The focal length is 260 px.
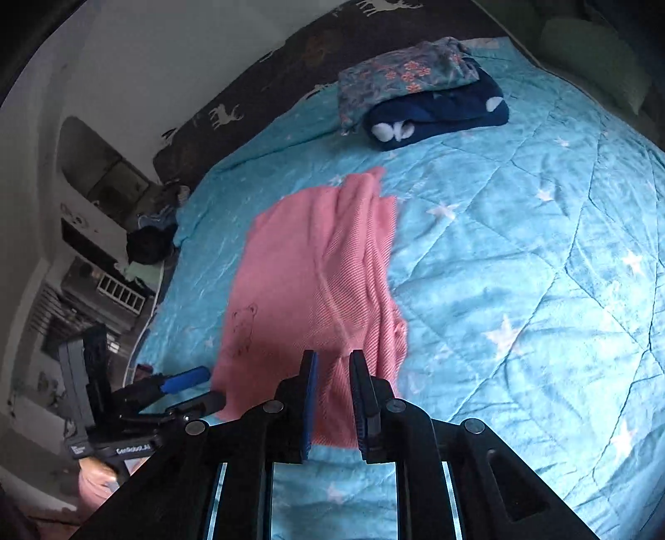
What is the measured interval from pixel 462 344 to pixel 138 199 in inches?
168.32

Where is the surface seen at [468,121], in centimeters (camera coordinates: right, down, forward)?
(17.9, -22.8, 25.3)

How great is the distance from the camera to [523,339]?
12.5 centimetres

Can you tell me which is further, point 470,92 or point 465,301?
point 470,92

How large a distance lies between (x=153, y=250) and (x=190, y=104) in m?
0.902

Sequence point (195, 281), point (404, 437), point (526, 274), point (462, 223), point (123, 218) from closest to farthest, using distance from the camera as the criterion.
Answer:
point (404, 437) < point (526, 274) < point (462, 223) < point (195, 281) < point (123, 218)

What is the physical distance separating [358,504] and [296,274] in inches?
7.38

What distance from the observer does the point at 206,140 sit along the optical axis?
1.093 meters

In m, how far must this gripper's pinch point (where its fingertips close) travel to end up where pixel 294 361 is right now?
0.059

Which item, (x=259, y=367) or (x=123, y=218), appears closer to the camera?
(x=259, y=367)

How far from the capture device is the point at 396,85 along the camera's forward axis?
22.9cm

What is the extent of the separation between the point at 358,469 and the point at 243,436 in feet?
0.369

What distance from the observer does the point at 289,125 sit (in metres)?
0.755

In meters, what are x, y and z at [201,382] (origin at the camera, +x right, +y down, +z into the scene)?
(-0.157, 0.107, 0.260)

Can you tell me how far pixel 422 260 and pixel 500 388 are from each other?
0.112 m

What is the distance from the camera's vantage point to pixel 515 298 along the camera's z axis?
13.9 centimetres

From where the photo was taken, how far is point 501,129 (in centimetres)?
23.5

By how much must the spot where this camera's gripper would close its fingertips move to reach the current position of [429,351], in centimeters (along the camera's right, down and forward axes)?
(6.0, 0.2, 2.5)

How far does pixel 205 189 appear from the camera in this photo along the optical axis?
1080 mm

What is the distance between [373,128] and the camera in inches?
11.45

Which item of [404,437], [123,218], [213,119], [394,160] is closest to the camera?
[404,437]

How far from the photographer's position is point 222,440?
0.066 metres

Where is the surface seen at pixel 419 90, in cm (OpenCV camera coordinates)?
(10.2, -23.9, 22.2)

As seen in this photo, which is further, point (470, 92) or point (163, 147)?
point (163, 147)

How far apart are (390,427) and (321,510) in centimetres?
12.5

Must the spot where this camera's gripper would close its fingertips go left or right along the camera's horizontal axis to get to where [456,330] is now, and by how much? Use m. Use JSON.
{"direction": "right", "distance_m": 0.077}

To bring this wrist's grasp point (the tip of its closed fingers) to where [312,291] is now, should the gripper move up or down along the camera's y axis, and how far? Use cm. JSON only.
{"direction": "up", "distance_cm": 3.6}
